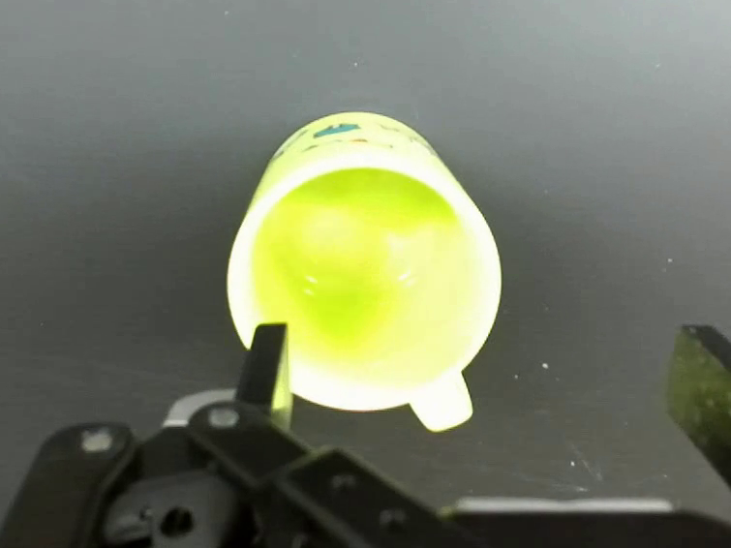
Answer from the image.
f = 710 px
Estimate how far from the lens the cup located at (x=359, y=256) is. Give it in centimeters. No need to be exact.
32 cm
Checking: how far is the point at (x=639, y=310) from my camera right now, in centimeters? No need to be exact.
34 cm
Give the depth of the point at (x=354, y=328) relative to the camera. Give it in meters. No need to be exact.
0.29 m
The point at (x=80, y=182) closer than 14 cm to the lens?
no
